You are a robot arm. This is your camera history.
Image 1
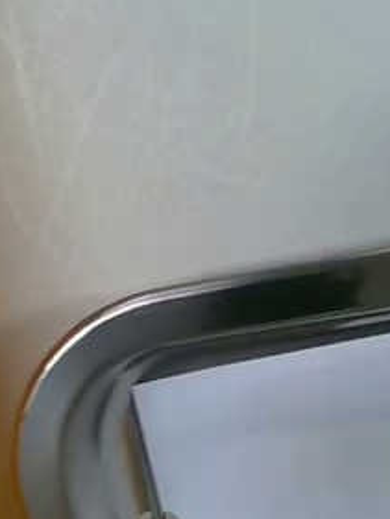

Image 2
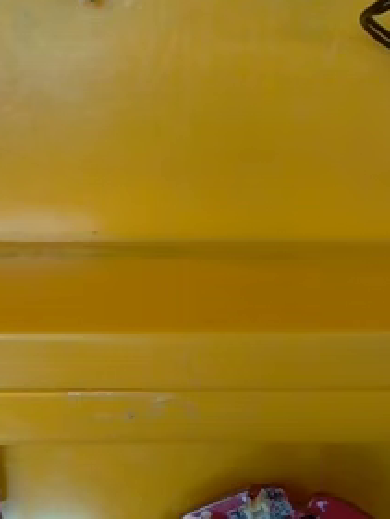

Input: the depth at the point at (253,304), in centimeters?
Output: 18.9 cm
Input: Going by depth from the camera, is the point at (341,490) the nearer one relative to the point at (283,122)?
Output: no
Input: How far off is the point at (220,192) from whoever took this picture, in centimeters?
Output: 22.8 cm
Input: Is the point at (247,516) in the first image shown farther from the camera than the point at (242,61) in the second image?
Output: no
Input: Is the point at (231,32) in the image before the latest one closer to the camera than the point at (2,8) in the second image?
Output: yes
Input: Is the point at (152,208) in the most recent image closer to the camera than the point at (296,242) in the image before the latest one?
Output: no
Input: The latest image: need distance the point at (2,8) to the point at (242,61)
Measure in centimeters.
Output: 7.1 cm
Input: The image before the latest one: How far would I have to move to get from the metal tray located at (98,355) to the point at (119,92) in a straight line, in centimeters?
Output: 6.1 cm
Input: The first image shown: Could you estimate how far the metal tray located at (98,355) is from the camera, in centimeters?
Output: 14.7 cm
